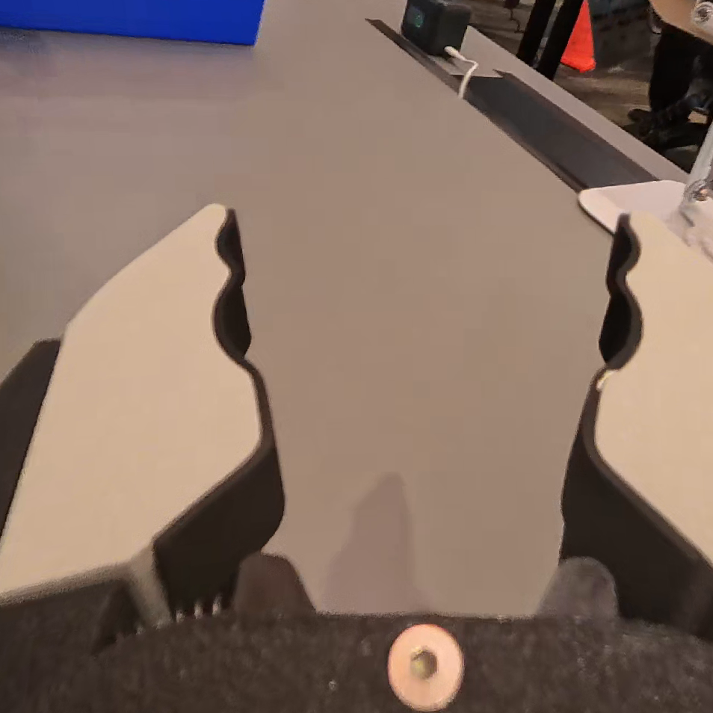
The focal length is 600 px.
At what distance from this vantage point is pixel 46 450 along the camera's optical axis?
0.260 feet

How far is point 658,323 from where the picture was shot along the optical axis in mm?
87

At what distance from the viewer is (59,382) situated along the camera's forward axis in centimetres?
8.7

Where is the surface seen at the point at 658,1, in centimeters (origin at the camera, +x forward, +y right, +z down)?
(37.5, 22.0, -26.0)

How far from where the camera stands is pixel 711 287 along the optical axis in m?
0.09

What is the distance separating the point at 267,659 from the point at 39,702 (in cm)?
1.7

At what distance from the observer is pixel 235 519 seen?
0.07 meters

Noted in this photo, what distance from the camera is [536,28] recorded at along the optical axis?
2406mm

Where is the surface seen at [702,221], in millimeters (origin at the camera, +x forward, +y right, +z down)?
(453, 289, -115)

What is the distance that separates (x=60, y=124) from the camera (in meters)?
0.38

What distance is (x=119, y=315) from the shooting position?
97 mm

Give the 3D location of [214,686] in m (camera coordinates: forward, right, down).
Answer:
(0.055, -0.010, 0.025)

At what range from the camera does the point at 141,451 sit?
78 millimetres
